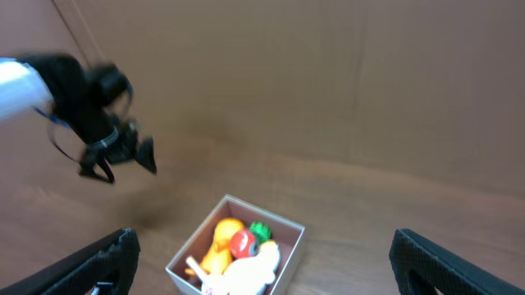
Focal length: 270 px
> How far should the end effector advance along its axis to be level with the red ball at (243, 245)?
31.5 cm
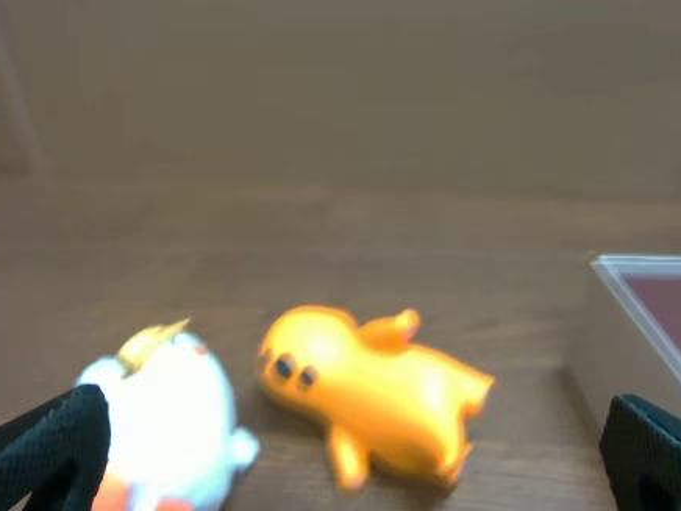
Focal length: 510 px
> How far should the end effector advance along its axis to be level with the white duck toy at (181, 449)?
9.0 cm
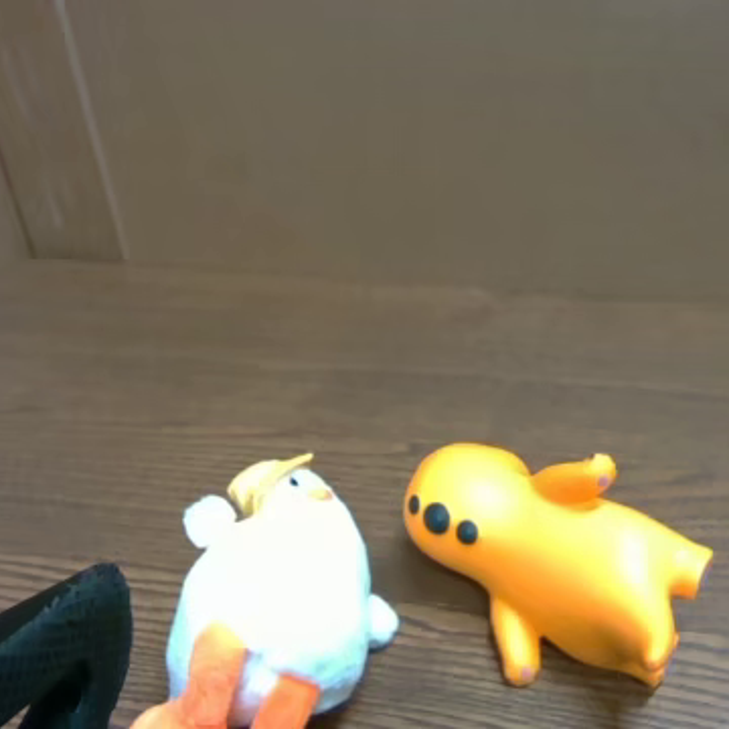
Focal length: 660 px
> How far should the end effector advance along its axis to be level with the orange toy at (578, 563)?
12.9 cm
